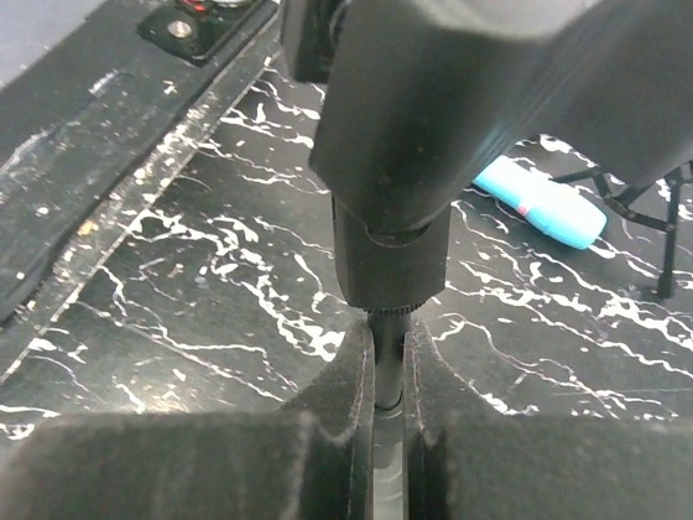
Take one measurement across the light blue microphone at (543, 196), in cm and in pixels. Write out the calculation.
Actual size ≈ 4.0 cm
Endpoints: (527, 221), (554, 182)
Size in pixels = √((554 − 527)² + (221 − 182)²) = 47 px
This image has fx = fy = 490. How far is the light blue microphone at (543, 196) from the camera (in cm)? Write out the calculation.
Depth = focal length × actual size / size in pixels = 490 × 4.0 / 47 = 41.7 cm
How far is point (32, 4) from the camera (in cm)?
43.1
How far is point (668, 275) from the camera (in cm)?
43.4
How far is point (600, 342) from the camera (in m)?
0.407
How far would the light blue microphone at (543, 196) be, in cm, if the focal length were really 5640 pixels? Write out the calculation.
Depth = focal length × actual size / size in pixels = 5640 × 4.0 / 47 = 480.0 cm
